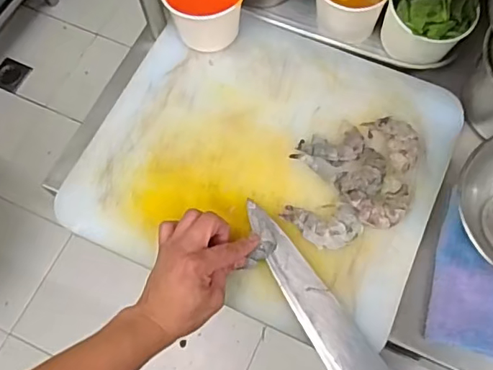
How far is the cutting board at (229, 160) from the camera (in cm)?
59.4
